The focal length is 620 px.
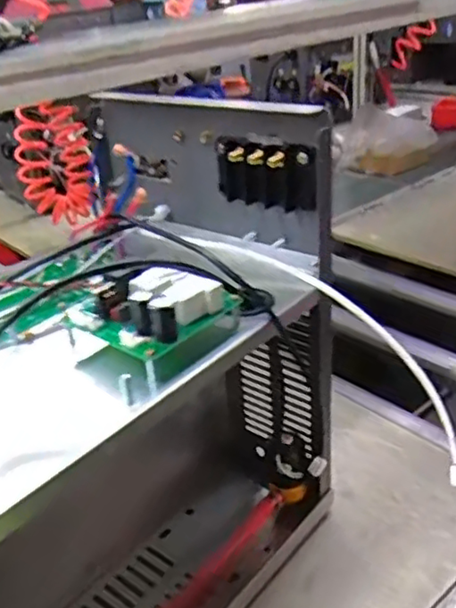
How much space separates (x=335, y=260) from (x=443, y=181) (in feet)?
1.484

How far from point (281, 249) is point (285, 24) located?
726mm

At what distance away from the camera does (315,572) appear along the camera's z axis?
21.52 inches

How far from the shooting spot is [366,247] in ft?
3.873

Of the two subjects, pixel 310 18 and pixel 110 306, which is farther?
pixel 310 18

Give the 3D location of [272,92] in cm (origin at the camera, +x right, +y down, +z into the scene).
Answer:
(13.4, -64.0, 190.8)

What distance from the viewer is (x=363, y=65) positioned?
1.572m

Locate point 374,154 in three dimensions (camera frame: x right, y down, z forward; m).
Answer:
(0.347, -0.354, 1.503)

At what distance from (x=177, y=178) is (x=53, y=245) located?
0.745 m

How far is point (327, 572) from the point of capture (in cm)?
54.6

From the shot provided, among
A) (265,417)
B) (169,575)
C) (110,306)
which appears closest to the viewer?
(110,306)

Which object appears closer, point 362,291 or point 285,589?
point 285,589

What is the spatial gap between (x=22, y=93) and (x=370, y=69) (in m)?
1.033

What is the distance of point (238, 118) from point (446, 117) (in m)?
1.418

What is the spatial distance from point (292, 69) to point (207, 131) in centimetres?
143.6

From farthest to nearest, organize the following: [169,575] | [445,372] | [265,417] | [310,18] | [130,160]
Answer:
[310,18] → [445,372] → [265,417] → [169,575] → [130,160]

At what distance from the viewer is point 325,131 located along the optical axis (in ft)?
1.425

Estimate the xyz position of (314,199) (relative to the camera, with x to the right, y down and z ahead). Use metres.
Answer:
(0.064, -0.078, 0.467)

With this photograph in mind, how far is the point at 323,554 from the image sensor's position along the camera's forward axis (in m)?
0.562

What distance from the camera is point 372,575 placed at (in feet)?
1.783

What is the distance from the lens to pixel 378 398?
2.548ft

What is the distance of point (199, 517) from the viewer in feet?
1.993

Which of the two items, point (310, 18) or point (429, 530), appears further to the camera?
point (310, 18)
